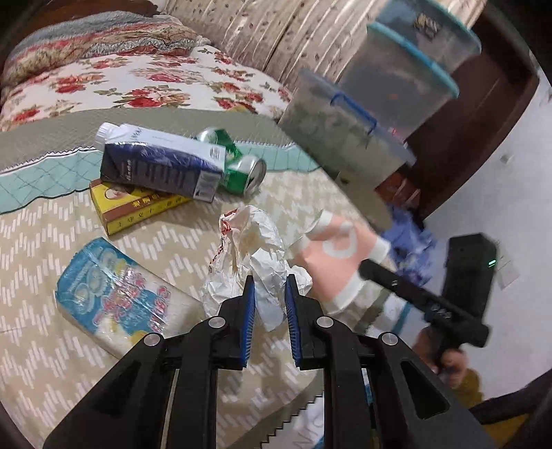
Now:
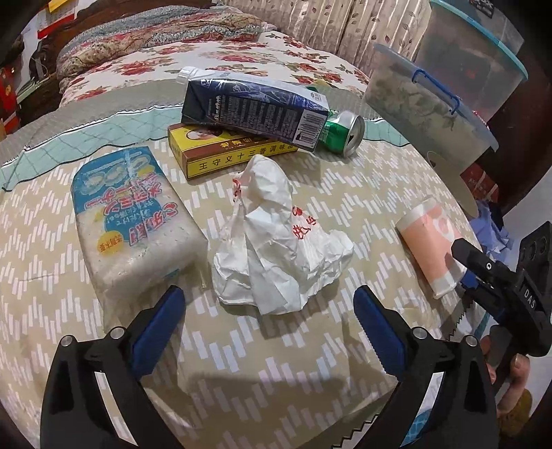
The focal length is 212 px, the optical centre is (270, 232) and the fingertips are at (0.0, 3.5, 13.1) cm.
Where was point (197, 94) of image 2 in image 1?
[112, 157]
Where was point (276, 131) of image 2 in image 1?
[179, 189]
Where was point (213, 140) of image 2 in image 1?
[127, 199]
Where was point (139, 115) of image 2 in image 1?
[65, 159]
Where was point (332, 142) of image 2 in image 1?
[233, 186]
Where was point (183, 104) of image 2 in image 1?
[101, 163]
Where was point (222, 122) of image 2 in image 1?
[133, 182]
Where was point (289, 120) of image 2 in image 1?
[189, 179]
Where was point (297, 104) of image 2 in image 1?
[195, 166]
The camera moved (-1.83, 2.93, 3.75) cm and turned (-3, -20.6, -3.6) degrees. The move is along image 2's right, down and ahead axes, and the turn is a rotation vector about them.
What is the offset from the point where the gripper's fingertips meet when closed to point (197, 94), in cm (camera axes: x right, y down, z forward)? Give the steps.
Match in image 1: (112, 157)
Lens distortion: too large to triangulate
Estimated depth: about 13.7 cm
Right of the camera: about -5.9 cm
Down from the camera: about -11.1 cm
Offset = (right, down, depth) - fingertips = (-5.9, -11.1, 13.7) - (0.0, 3.5, 13.1) = (-5.9, -14.6, 0.6) cm
Between the fingers? no
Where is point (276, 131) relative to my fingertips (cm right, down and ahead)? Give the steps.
Match in image 1: (179, 189)
Lens distortion: too large to triangulate
Estimated depth: about 16.0 cm
Right of the camera: about 0.5 cm
Down from the camera: about -8.2 cm
Offset = (right, down, depth) - fingertips = (0.5, -8.2, 16.0) - (0.0, 3.5, 13.1) = (0.5, -11.7, 2.9) cm
Between the fingers? no
